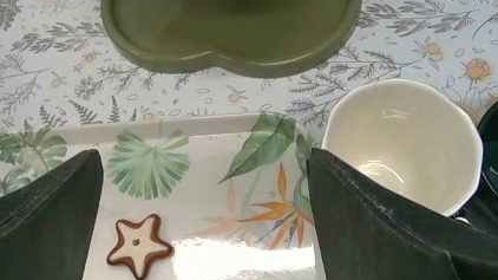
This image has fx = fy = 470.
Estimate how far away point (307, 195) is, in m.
0.357
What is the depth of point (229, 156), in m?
0.382
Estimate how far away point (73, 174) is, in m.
0.120
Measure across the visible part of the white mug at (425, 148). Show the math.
Physical span ≈ 8.1 cm
Edge pixels: (344, 97), (478, 181)
Span in the image = √((478 - 344)² + (181 - 97)²) = 158 px
